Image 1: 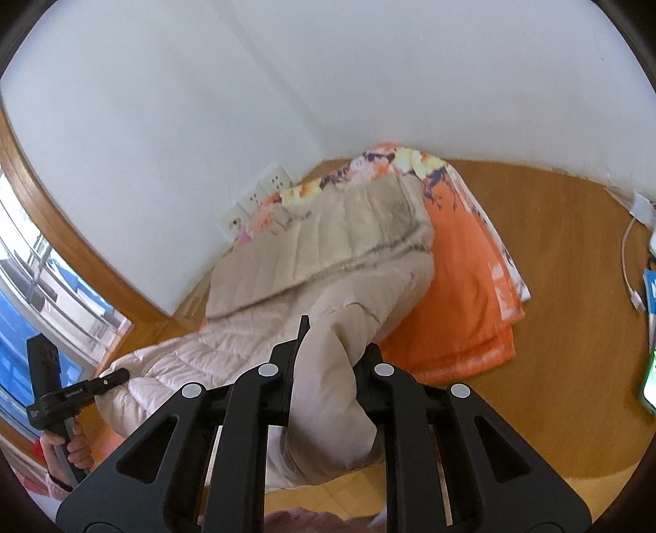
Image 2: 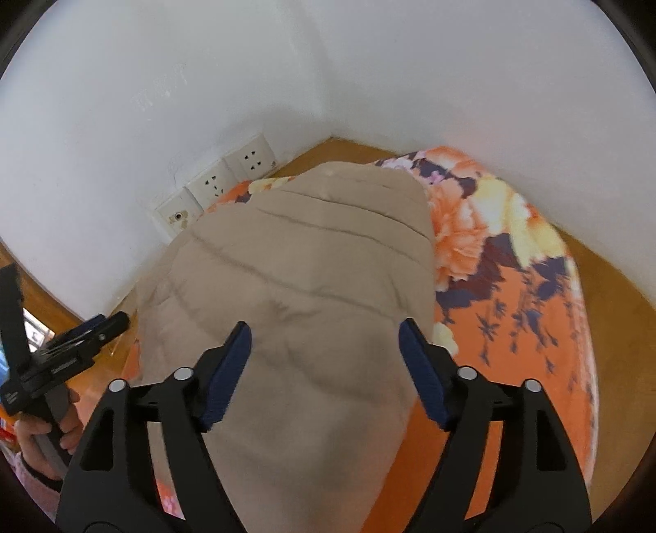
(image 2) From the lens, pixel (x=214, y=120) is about 14.8 inches away.
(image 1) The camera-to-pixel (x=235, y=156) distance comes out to 26.0 inches.
